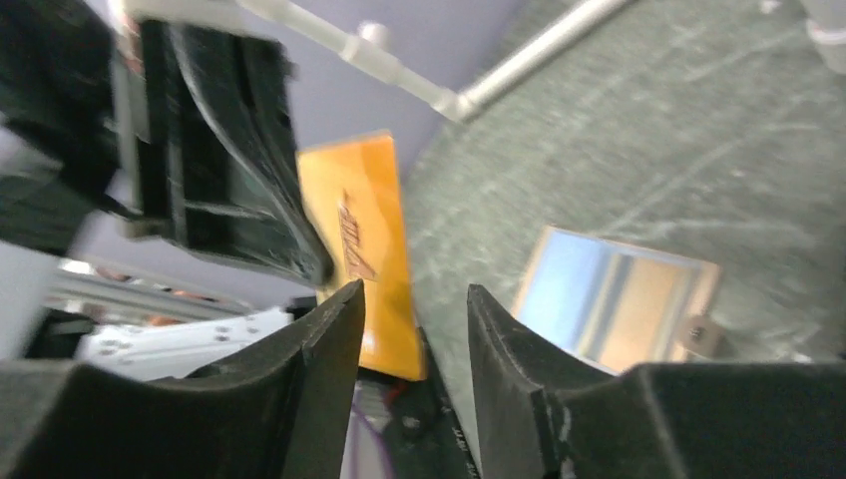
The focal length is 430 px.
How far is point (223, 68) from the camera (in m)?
0.182
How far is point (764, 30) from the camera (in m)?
0.317
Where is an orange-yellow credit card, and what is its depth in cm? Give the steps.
Location: (347, 169)
Edge pixels: (344, 142), (378, 371)
Size in the image = sqrt((378 - 344)**2 + (371 - 142)**2) = 232 px
Actual size ~ 8.5 cm
Depth = focal length * actual size / size in the image = 430 * 8.5 / 232 = 15.8 cm
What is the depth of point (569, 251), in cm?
39.1
